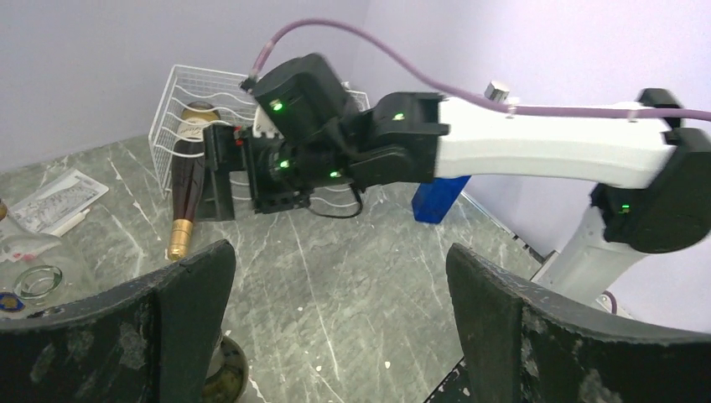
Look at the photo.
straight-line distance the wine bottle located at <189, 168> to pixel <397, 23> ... 591 mm
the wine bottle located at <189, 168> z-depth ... 620 mm
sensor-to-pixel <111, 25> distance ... 567 mm
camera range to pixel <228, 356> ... 321 mm
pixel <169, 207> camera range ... 631 mm
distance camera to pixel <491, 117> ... 307 mm
